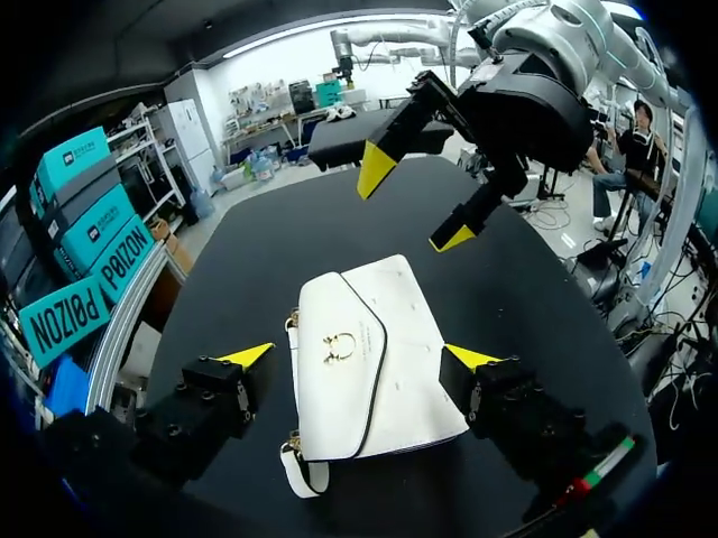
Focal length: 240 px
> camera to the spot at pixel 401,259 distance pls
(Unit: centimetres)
27.3 centimetres.
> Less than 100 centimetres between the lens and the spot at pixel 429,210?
Yes.
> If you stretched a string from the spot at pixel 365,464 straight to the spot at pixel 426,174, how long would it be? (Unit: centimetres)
61.1 centimetres.
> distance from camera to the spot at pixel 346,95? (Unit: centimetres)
341.1 centimetres.
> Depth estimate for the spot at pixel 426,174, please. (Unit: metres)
0.568 metres.
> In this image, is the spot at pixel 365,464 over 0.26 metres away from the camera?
No.
